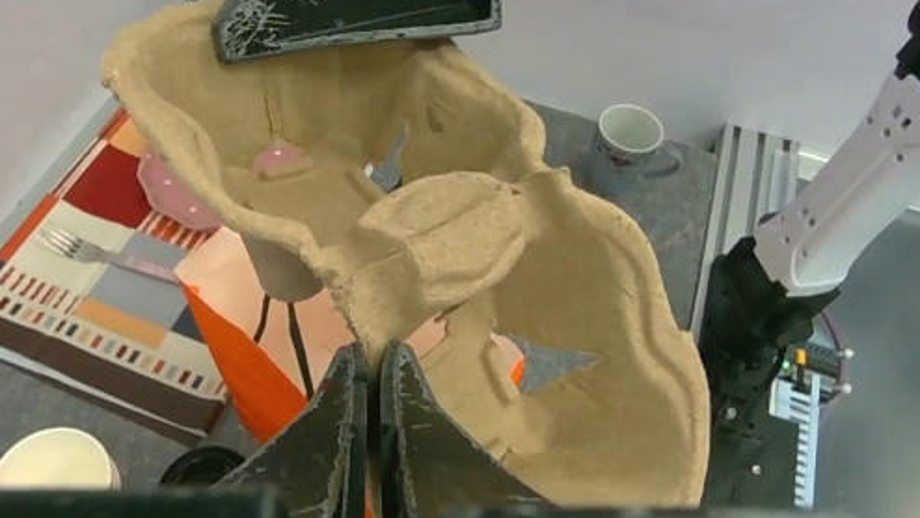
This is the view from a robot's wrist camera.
- grip width for the mug @ (x=626, y=142): 8.8 centimetres.
- the mug @ (x=626, y=142) camera range: 79.9 centimetres.
